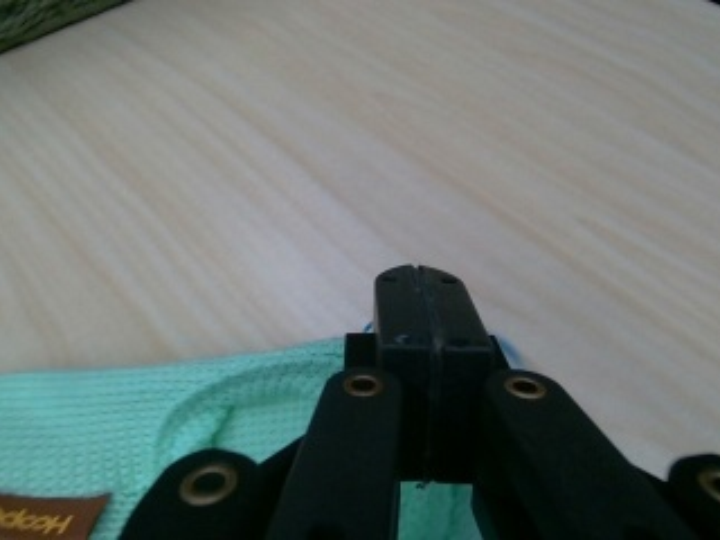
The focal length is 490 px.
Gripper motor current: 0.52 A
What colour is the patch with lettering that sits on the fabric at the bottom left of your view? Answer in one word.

Brown

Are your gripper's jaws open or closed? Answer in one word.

Closed

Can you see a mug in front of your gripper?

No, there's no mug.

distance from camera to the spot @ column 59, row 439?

0.113 m, roughly.

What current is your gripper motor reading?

My gripper motor current reads 0.52 A.

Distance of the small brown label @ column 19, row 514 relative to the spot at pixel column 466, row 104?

That's roughly 0.204 m.

